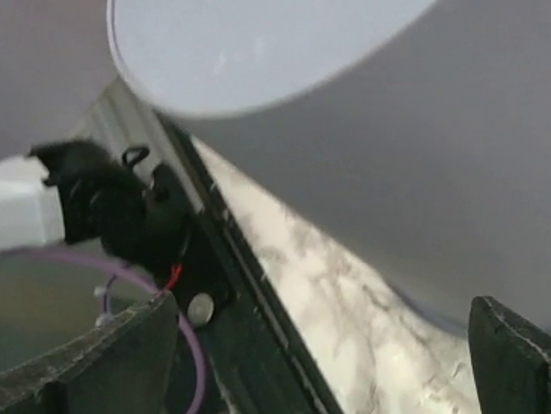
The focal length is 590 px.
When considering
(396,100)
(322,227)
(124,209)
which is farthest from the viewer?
(124,209)

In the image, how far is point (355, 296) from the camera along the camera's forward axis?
452 mm

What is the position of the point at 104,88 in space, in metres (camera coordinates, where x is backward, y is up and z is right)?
(-0.794, 0.151, -0.217)

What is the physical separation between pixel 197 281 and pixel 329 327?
0.508ft

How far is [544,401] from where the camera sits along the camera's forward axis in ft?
0.277

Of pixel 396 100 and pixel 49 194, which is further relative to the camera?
pixel 49 194

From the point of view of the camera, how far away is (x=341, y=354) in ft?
1.451

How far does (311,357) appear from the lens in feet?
1.502

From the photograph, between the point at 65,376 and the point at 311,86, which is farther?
the point at 311,86

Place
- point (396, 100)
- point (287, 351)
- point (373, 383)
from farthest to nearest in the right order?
point (287, 351) > point (373, 383) > point (396, 100)

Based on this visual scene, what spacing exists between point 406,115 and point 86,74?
66.5 centimetres

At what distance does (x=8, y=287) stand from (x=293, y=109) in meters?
0.695

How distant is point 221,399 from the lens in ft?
1.627

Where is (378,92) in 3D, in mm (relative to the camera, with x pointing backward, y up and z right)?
(-169, 33, 30)

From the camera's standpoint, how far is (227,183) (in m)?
0.591

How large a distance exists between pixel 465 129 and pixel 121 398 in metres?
0.131

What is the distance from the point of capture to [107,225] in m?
0.511

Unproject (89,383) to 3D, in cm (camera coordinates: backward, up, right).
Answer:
(-10.2, -3.0, -3.1)

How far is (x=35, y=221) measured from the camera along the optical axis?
479mm

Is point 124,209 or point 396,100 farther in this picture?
point 124,209

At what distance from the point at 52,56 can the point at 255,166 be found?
602 mm

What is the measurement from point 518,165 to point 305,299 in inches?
11.67

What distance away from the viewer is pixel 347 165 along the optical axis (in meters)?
0.199
